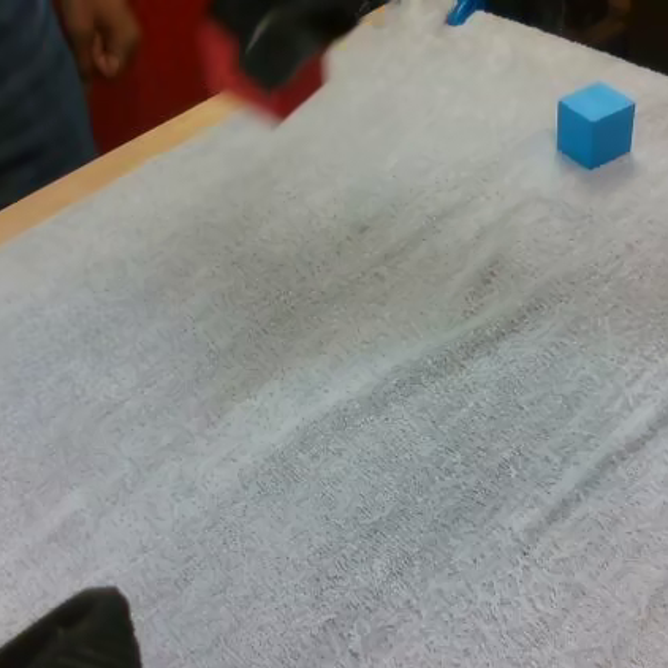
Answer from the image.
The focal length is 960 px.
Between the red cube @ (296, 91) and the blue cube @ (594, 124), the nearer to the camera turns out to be the red cube.
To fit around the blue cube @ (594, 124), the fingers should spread 0.053 meters.
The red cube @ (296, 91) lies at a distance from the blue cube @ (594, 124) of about 0.308 meters.
